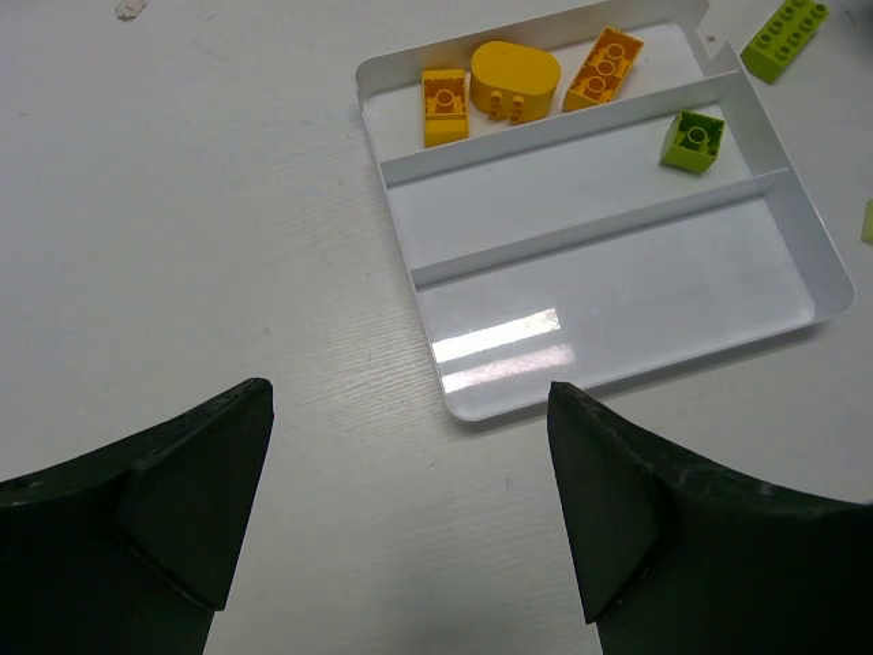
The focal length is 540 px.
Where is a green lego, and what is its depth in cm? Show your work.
Position in the image: (692, 143)
Edge pixels: (685, 169), (700, 115)
Size in the image = √((700 − 685)² + (169 − 115)²) = 56 px
Real size ≈ 3.9 cm
Distance from the camera = focal length × real size / size in the image = 540 × 3.9 / 56 = 37.6 cm
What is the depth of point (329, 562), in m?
0.329
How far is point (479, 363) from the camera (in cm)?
35.5
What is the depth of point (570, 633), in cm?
31.6
